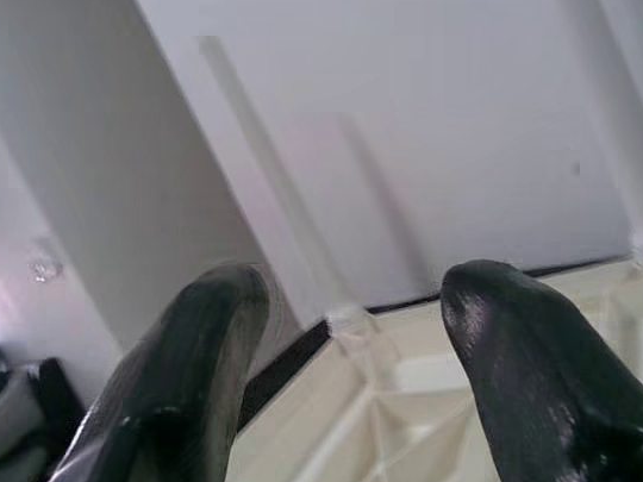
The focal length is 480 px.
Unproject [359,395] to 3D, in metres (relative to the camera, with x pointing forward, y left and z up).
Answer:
(0.454, -0.035, -0.145)

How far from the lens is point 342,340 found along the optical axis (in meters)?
0.541

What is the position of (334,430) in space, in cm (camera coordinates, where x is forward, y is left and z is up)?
(41.2, -1.0, -16.2)

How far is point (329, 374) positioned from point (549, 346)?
17.76 inches

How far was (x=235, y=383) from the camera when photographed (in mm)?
76

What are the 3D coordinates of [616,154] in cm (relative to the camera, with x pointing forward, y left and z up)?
(37.1, -22.5, 6.7)

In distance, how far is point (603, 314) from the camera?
1.178ft

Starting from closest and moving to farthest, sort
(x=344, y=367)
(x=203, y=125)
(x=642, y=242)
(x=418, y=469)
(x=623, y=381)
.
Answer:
(x=623, y=381)
(x=418, y=469)
(x=642, y=242)
(x=344, y=367)
(x=203, y=125)

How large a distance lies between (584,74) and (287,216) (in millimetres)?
312

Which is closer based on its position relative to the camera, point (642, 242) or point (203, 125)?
point (642, 242)

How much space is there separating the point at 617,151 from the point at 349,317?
11.95 inches

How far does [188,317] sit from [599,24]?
396mm

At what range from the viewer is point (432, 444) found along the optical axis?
0.305 metres

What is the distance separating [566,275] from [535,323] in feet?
1.276

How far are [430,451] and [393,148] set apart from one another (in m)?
0.375

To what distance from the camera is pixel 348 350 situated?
529 mm

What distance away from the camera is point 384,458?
335 mm

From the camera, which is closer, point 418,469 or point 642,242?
point 418,469

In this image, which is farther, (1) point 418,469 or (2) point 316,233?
(2) point 316,233

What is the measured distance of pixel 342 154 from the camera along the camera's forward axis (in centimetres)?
63.2

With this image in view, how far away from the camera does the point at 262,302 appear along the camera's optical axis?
0.093m

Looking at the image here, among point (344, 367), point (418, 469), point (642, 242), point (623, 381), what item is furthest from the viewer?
point (344, 367)

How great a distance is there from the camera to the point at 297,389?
47.7 centimetres
